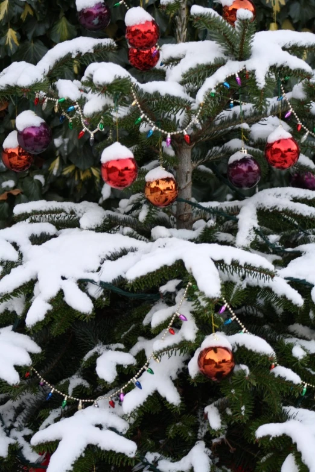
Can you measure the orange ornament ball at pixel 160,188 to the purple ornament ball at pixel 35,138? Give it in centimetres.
24.5
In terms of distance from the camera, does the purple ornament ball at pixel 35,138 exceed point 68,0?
nope
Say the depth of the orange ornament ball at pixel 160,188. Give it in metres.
1.367
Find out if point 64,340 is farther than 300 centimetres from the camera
nope
